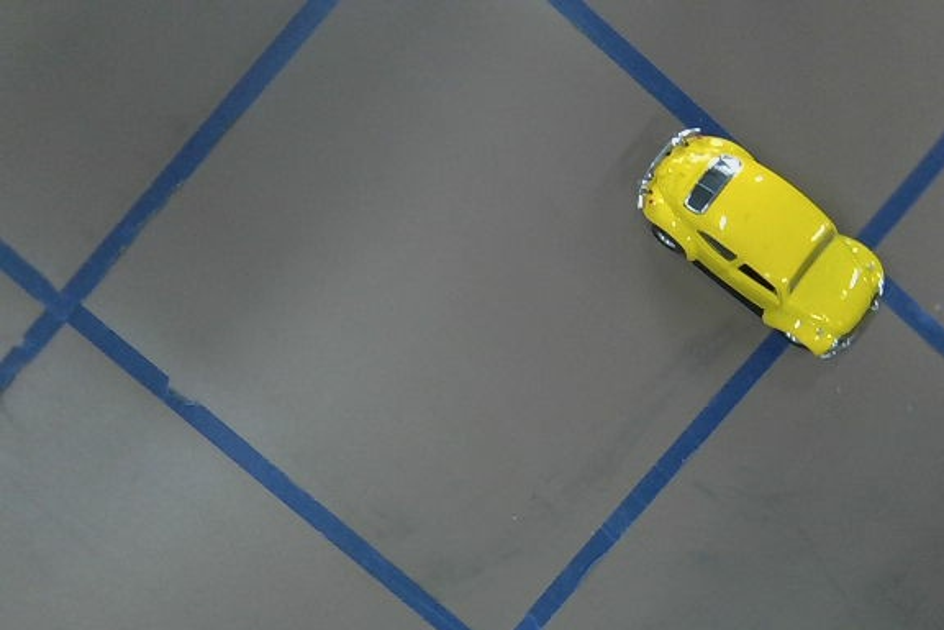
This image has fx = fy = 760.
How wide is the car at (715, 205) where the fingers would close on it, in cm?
4.8 centimetres.
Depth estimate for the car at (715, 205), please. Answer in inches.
11.7 inches.
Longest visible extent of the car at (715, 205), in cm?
11.1 centimetres.
